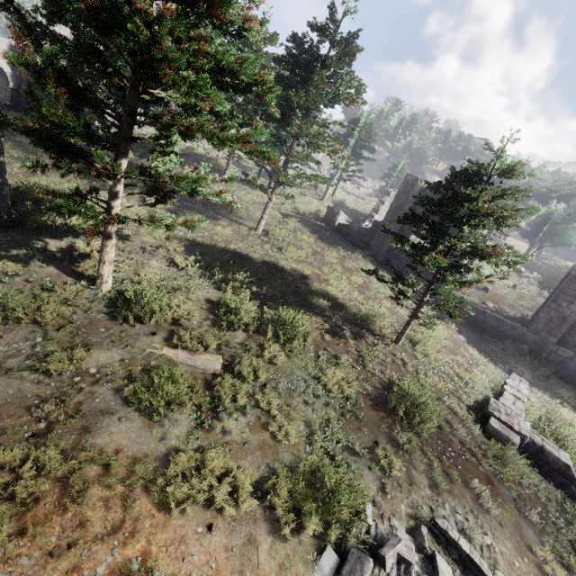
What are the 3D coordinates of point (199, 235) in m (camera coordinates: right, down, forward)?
(-4.36, -2.59, 14.16)

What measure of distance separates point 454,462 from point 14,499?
9.16 m

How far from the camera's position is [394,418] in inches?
325

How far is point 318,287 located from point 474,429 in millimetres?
7908

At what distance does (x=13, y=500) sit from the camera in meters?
3.90

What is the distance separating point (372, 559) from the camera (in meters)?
4.87

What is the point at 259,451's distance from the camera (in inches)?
236

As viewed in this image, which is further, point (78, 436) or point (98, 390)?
point (98, 390)

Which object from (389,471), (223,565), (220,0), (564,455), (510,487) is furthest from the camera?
(564,455)

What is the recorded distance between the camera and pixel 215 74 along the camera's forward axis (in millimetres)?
6023

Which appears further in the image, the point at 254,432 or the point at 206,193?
the point at 206,193

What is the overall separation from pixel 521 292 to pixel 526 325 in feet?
27.1

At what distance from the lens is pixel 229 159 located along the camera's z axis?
79.9 feet

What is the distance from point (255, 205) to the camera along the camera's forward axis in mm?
22109

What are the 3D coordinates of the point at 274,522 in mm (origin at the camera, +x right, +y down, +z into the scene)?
(-245, 4121, 5062)

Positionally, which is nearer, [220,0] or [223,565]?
[223,565]

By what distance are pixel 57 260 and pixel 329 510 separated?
9.94 metres

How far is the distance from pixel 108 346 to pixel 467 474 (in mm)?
9504

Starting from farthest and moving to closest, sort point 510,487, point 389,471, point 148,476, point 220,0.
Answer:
1. point 510,487
2. point 389,471
3. point 220,0
4. point 148,476

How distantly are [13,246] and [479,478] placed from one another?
14570 millimetres

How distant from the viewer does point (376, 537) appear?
5445mm

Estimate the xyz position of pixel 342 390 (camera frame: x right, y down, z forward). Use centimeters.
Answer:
(161, 303, 853)

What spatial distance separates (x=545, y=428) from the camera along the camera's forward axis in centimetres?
1078
